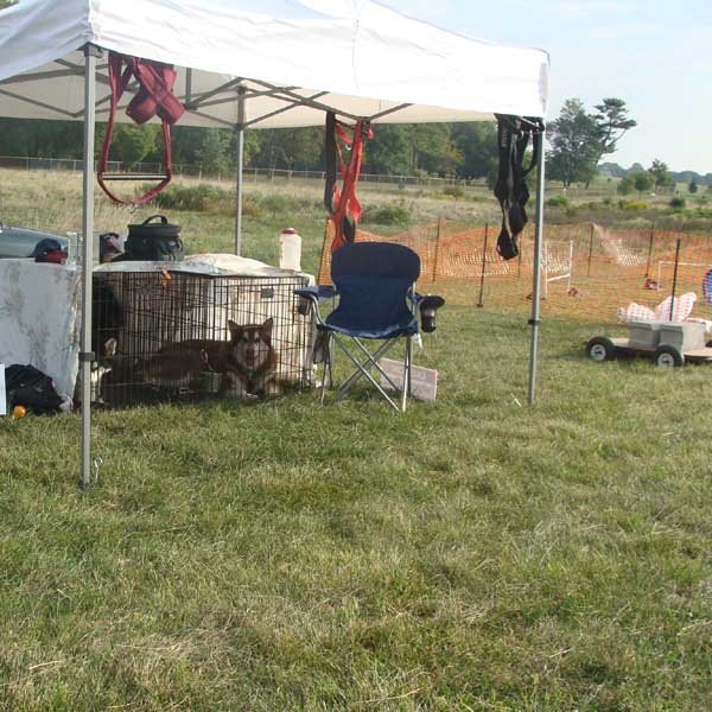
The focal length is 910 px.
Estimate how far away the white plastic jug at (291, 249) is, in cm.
779.7
